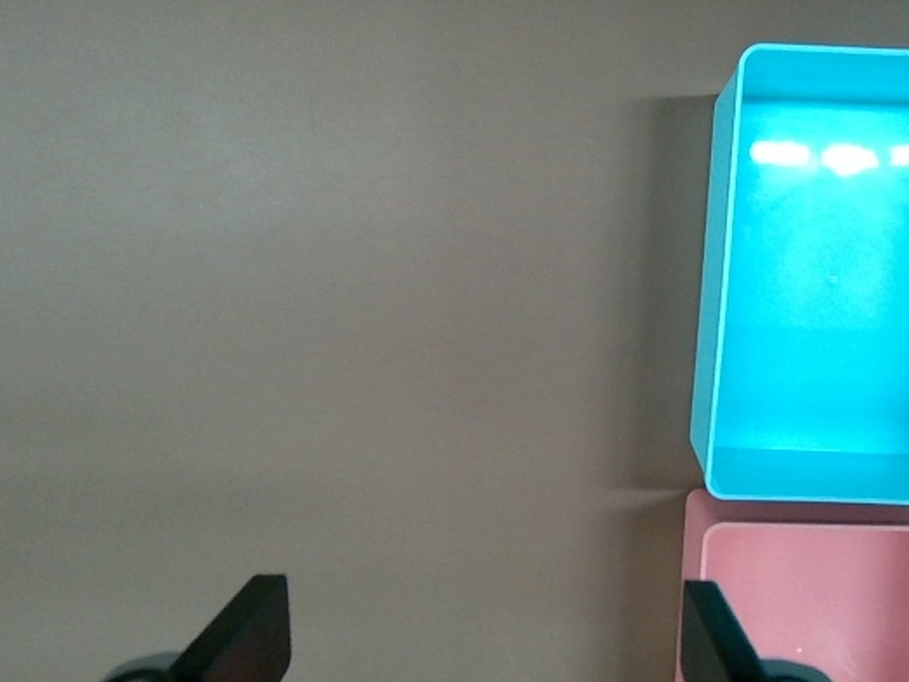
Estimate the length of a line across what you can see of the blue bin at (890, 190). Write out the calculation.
Real size ≈ 32.3 cm
Opposite edges: (870, 501), (904, 51)
Apparent size = √((904 - 870)² + (501 - 51)²) = 451 px
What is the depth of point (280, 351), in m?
0.58
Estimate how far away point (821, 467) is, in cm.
55.8
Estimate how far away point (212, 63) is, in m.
0.55
